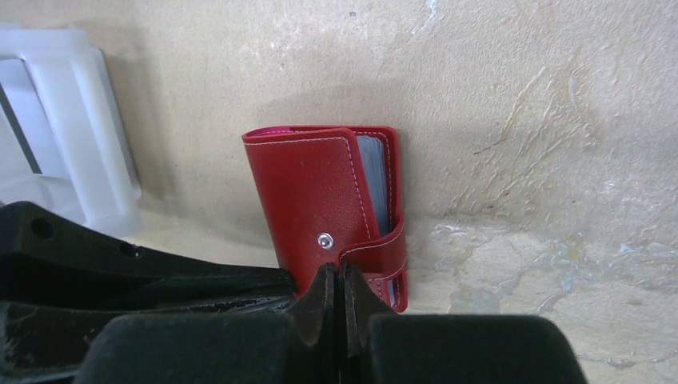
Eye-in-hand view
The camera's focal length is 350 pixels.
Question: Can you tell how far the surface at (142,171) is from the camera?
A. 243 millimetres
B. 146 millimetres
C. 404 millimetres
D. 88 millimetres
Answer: A

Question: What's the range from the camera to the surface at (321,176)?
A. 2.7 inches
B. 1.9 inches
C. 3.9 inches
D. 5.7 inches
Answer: D

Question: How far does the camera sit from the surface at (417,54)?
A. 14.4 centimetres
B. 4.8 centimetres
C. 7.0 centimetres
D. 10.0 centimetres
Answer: A

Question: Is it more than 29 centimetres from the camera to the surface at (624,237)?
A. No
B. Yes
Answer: A

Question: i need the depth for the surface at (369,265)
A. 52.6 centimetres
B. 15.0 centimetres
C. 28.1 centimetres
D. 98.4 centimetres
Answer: B

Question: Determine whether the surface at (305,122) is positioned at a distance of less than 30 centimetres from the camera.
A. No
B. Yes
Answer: B

